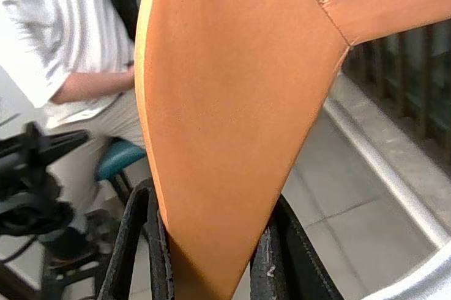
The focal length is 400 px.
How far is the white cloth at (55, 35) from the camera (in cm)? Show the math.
Physical size ≈ 40.6 cm
Edges: (1, 65), (111, 4)
Apparent size = sqrt((111 - 1)^2 + (65 - 4)^2) = 126 px
Distance = focal length * physical size / apparent size = 400 * 40.6 / 126 = 128.9 cm
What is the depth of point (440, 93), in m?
1.022
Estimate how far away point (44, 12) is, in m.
1.175
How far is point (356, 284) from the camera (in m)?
1.342
